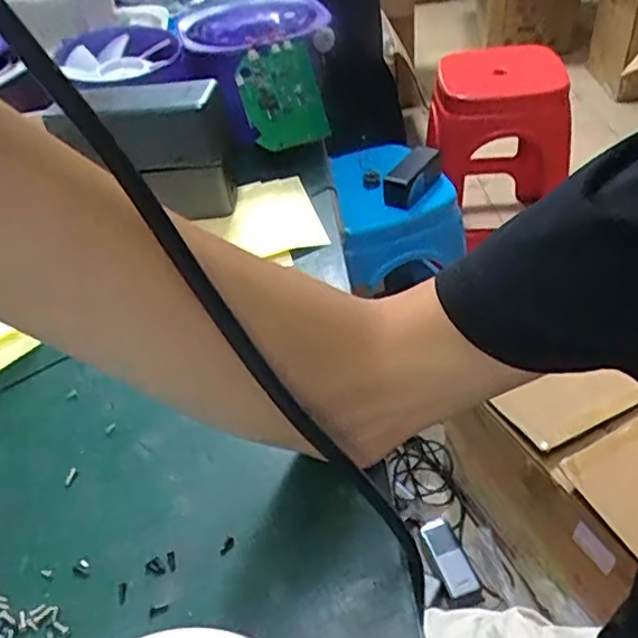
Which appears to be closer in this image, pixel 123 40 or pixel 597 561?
pixel 123 40

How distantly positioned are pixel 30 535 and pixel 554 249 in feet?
0.938

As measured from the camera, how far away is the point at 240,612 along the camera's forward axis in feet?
0.933

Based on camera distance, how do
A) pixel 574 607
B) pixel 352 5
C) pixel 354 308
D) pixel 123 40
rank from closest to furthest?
pixel 354 308
pixel 123 40
pixel 574 607
pixel 352 5

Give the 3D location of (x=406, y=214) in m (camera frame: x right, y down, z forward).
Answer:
(0.153, -0.182, 1.100)

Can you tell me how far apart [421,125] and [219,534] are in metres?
2.341

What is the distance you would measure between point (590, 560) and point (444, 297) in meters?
0.694

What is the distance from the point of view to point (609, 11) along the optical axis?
227.2 centimetres

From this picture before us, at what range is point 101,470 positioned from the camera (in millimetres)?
351

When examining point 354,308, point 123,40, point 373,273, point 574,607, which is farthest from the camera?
point 373,273

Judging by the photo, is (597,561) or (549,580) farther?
(549,580)

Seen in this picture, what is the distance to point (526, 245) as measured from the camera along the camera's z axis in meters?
0.257

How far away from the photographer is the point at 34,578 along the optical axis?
1.001 feet

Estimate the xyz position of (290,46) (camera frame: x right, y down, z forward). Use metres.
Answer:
(-0.025, -0.241, 0.558)

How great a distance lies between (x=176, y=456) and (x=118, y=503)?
0.038m

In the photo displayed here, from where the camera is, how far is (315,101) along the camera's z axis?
0.578 meters

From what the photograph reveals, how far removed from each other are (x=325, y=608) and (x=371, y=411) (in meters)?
0.090

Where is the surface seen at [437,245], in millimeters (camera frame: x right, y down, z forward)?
(215, -133, 1151)

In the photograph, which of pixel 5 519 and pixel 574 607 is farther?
pixel 574 607

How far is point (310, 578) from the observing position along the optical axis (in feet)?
0.963

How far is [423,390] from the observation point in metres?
0.283

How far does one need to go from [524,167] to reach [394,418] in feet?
5.572

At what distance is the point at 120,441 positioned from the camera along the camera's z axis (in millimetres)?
362
